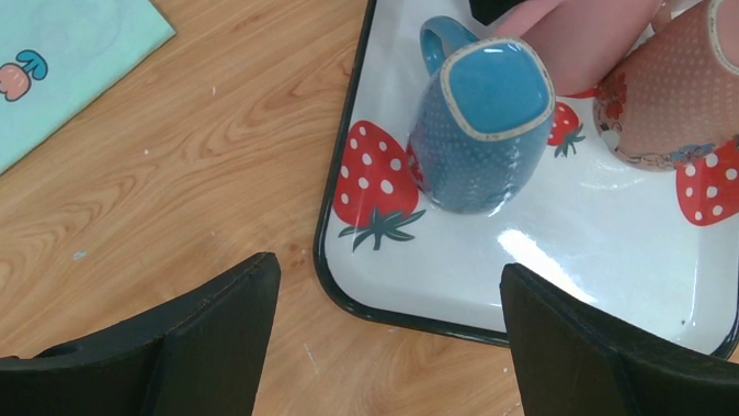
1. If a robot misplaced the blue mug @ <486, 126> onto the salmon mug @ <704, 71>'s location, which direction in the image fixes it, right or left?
left
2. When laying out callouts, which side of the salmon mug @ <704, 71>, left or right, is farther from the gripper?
right
